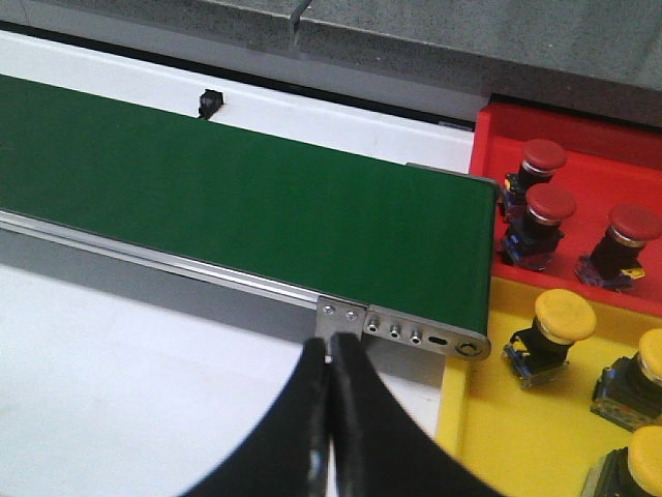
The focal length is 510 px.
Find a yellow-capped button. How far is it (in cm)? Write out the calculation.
Location: (652, 339)
Edges: (650, 330), (650, 372)
Apparent span = 372 − 330 = 42 px
Actual span ≈ 2.6 cm
Distance = focal length × actual span ÷ apparent span = 510 × 2.6 ÷ 42 = 31.6 cm
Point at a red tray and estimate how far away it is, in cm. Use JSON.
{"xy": [612, 166], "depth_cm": 55.1}
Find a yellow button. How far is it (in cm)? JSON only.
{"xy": [564, 313], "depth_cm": 32.4}
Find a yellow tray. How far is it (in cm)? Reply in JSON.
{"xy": [534, 440], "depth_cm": 34.5}
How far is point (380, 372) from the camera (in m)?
0.375
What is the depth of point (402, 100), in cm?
59.6
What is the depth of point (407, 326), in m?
0.326
